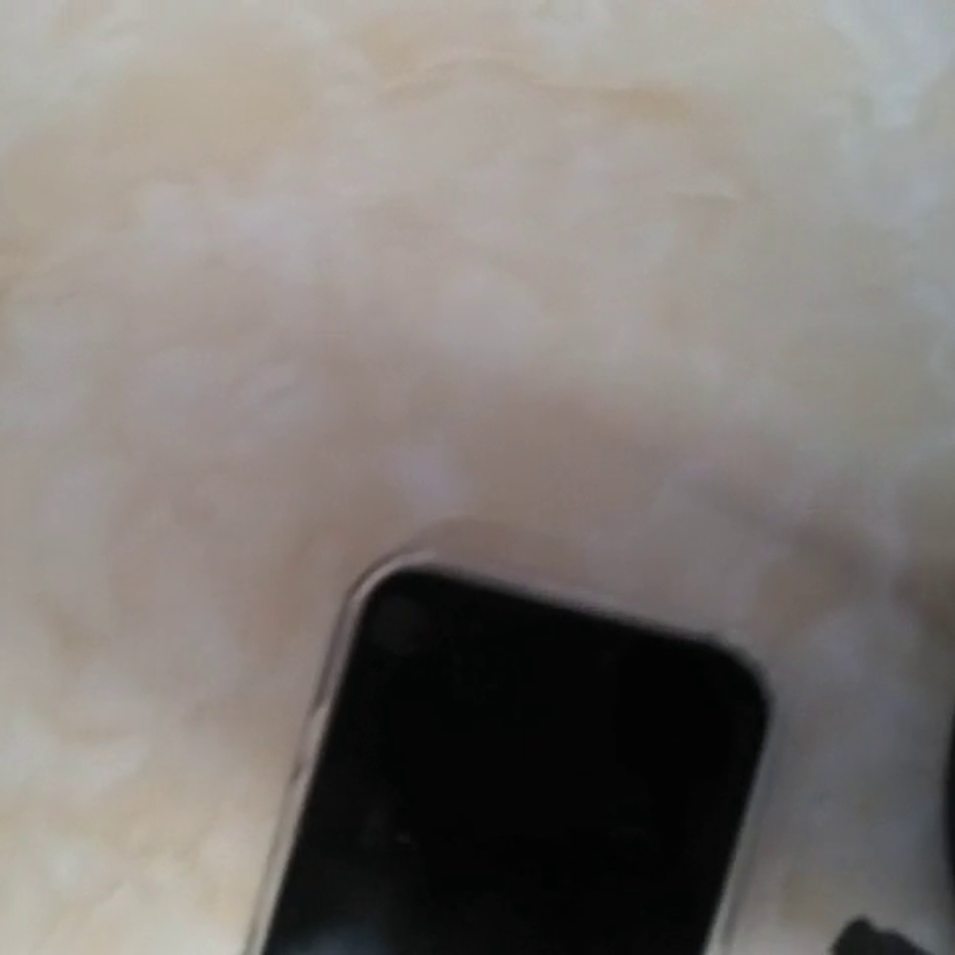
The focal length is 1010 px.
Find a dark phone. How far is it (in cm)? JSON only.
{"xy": [530, 786], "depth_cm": 15.7}
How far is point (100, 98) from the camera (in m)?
0.22
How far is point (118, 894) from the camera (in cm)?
18.3
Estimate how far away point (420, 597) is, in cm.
16.8
